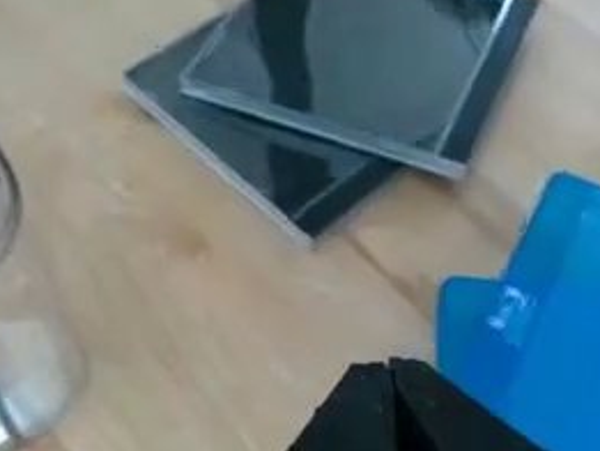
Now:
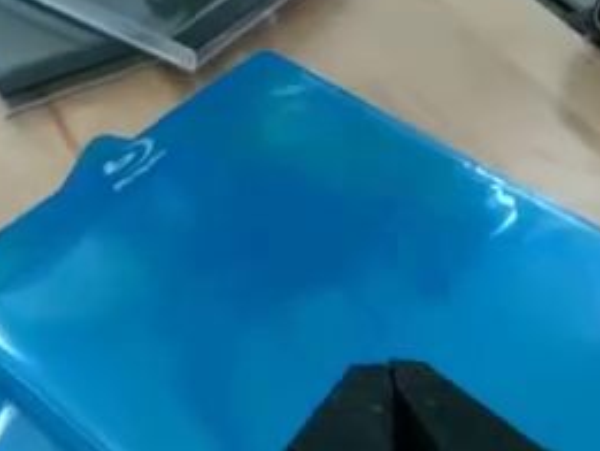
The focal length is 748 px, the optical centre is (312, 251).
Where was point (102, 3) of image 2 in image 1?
[352, 123]
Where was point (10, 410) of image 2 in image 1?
out of view
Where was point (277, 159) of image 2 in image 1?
out of view
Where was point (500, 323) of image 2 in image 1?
out of view
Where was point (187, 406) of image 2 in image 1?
out of view
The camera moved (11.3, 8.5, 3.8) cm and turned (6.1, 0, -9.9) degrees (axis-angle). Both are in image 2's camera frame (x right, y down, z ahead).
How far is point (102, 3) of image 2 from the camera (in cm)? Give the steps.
Same point in image 1: (352, 123)
Lens distortion: small
With the camera's turn undone = (352, 123) rotated by (-6.1, 0, 9.9) degrees = (366, 212)
Parallax in x = 366 − 102 = 264 px
Pixels from centre = 366 − 312 = 54 px
Depth = (focal length × move right − pixels from centre × move ahead) ÷ parallax = (748 × 11.3 − 54 × 3.8) ÷ 264 = (8452.4 − 205.2) ÷ 264 = 8247.2 ÷ 264 = 31.2 cm
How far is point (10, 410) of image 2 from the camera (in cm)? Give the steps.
Same point in image 1: out of view, so can't triangulate
Estimated depth ≈ 17.6 cm
